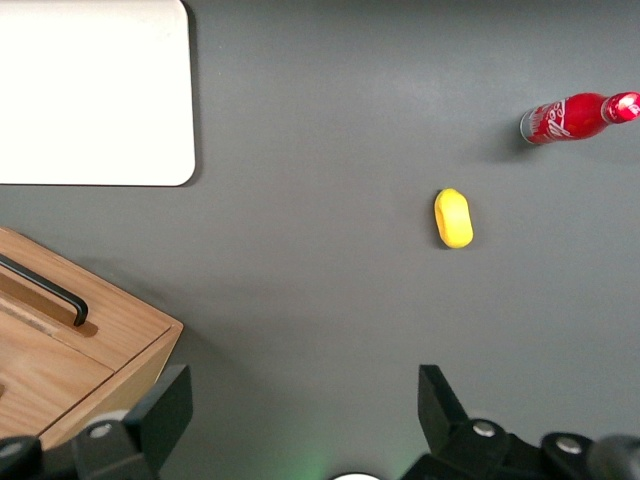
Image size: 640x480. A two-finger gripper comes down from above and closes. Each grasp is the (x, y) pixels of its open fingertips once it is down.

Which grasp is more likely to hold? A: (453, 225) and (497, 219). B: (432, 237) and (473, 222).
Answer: B

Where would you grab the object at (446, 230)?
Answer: [[428, 222], [472, 213]]

